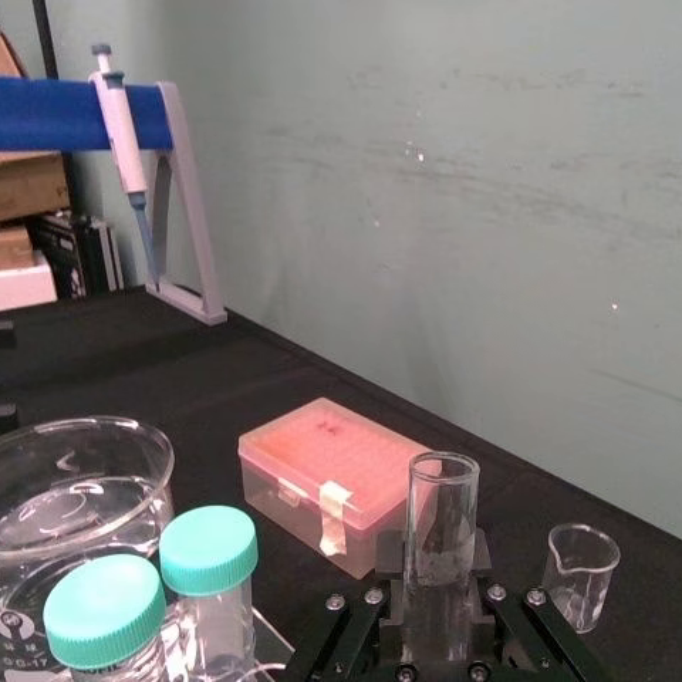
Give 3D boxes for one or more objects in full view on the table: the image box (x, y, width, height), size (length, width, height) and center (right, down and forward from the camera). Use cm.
- small glass beaker: [543, 523, 78, 111], [3.8, 3.7, 5.1], [13.6, 13.9, 31.1] cm

